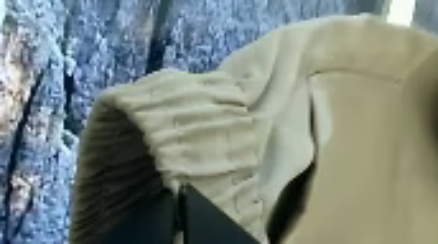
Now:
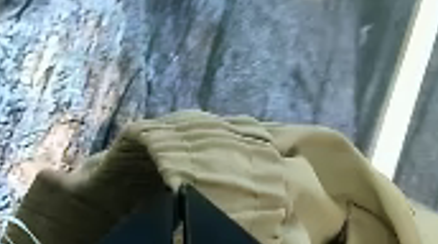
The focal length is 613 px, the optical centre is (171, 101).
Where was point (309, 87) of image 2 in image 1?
hidden
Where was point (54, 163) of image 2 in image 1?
hidden
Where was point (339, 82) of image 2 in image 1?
hidden
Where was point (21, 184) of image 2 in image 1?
hidden
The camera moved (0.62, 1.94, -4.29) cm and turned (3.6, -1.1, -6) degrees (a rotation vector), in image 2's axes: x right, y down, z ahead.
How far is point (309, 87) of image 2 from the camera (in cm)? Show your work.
In image 1: hidden, so can't triangulate
Depth ≈ 44.2 cm
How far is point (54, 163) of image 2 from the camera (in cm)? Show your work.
In image 1: hidden, so can't triangulate
Depth ≈ 36.0 cm
